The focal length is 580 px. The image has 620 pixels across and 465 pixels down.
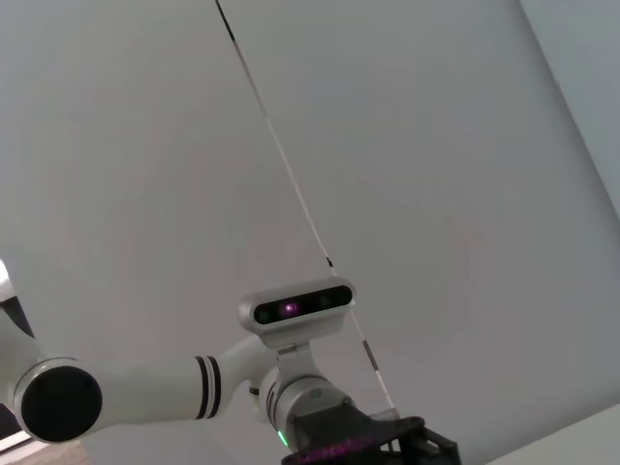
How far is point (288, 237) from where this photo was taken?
76.7 cm

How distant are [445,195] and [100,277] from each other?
46.1cm

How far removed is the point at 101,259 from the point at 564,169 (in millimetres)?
629

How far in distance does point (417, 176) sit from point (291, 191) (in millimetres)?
172

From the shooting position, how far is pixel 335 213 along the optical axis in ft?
2.54

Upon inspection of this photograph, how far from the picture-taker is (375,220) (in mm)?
782

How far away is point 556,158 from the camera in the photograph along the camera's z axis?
81.7cm

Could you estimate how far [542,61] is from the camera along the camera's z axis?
81.9 cm

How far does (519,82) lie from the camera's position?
811 mm

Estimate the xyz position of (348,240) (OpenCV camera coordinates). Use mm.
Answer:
(42, 9, 777)

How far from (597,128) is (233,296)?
0.52m

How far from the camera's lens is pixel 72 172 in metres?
0.74

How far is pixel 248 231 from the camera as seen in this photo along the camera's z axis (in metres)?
0.76

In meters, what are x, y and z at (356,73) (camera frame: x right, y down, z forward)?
(0.052, -0.214, 0.784)

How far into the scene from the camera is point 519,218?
807 millimetres

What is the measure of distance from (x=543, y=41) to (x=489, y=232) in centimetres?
27.1

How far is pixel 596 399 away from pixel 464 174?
0.36 meters

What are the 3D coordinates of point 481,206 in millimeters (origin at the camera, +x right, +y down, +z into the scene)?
(225, -37, 801)
